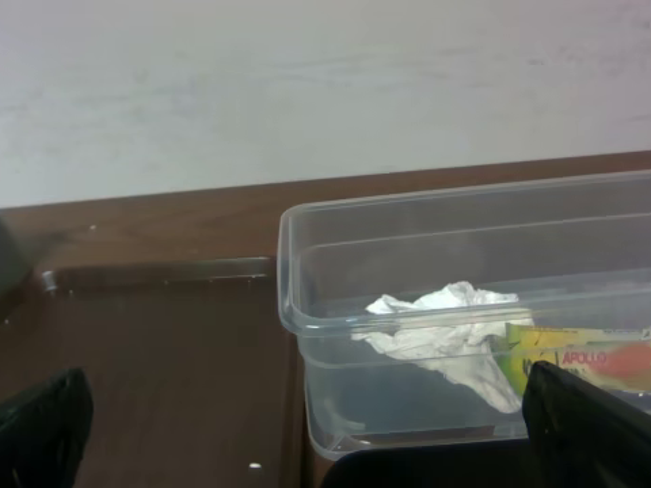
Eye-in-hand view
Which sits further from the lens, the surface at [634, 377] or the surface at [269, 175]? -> The surface at [269, 175].
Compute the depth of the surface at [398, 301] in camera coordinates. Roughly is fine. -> 34 cm.
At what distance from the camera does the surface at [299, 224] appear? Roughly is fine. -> 31 cm.
